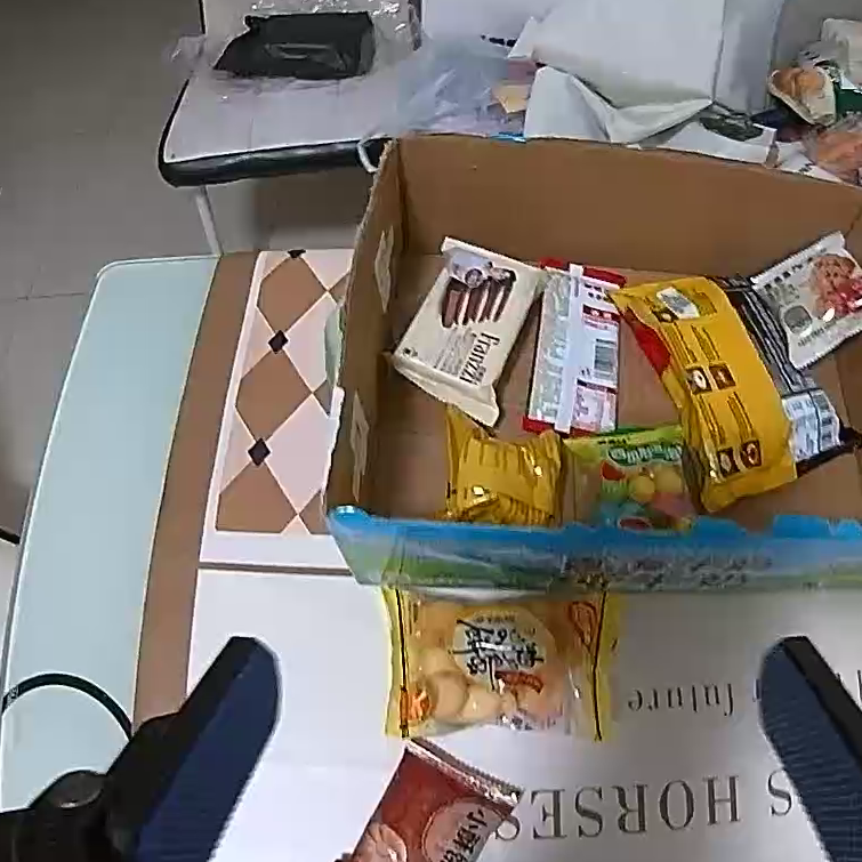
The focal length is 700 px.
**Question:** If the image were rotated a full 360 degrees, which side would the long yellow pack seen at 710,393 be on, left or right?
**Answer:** right

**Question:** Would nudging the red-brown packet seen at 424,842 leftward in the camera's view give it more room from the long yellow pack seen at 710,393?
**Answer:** yes

